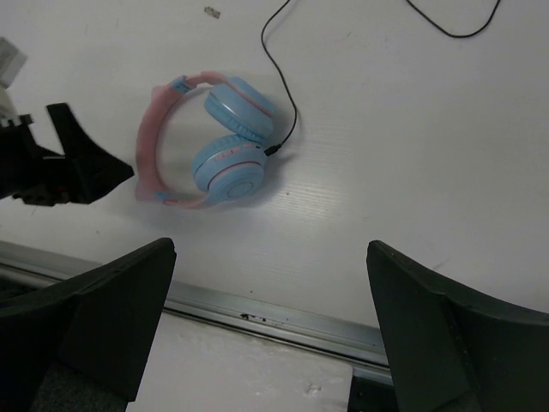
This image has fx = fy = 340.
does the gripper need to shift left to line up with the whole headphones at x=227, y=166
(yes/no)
Yes

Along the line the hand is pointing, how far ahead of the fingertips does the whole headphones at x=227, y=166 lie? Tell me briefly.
The gripper's remaining advance to be level with the whole headphones at x=227, y=166 is 186 mm.

